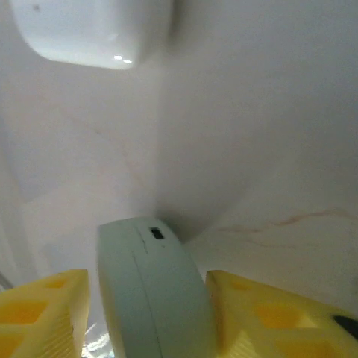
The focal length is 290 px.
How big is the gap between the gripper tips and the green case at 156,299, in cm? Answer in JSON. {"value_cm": 2.1}
